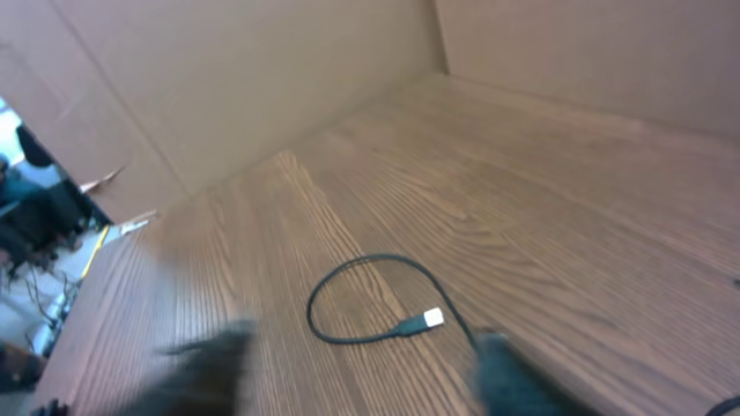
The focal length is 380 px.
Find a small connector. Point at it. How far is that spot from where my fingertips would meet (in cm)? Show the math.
Where the fingertips would meet: at (366, 343), depth ≈ 9.5 cm
Small connector: at (430, 319), depth ≈ 33.6 cm
Forward = object depth - fingertip depth = 33.6 - 9.5 = 24.1 cm
Right of the fingertips ≈ 5.7 cm
Down from the fingertips ≈ 6.7 cm
Distance = sqrt(forward^2 + right^2 + down^2) = sqrt(24.1^2 + 5.7^2 + 6.7^2) = 25.7 cm
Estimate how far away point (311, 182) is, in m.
0.64
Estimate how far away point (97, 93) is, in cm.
66.0
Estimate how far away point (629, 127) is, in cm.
46.2
